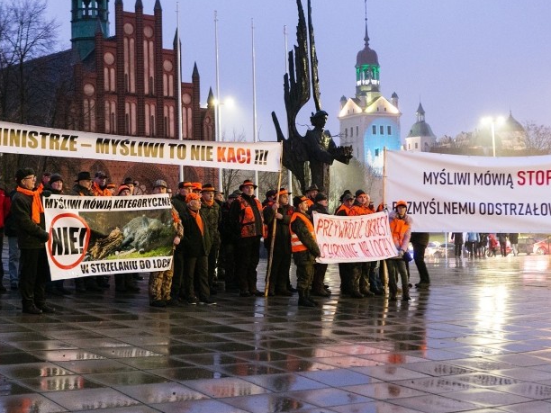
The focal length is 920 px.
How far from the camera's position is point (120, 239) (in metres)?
12.4

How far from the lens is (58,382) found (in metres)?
7.14

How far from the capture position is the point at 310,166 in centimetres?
2003

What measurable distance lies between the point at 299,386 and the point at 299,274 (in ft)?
19.6

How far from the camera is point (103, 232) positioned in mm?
12264

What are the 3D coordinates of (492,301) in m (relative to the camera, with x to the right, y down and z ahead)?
(3.34, 1.47, 14.22)

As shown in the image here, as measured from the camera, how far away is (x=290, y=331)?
34.3 feet

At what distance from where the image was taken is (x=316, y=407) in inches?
261

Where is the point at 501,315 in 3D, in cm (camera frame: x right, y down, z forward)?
(302, 146, 1234)

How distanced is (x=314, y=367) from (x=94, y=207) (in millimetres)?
5086

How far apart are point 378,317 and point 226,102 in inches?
1190

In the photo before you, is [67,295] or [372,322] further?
[67,295]

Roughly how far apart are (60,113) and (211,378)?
41.8 meters

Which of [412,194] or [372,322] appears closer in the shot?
[372,322]

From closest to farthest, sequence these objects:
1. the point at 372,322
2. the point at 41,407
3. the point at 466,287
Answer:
the point at 41,407, the point at 372,322, the point at 466,287

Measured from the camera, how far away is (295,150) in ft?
65.6

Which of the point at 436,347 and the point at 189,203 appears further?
the point at 189,203

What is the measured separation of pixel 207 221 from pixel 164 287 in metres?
1.50

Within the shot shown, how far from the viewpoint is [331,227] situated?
47.4 ft

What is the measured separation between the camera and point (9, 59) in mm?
42327

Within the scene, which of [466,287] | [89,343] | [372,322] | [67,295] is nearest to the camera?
[89,343]

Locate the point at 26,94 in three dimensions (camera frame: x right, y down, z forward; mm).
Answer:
(-11465, -5183, 42119)

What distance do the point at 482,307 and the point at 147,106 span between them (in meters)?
61.9
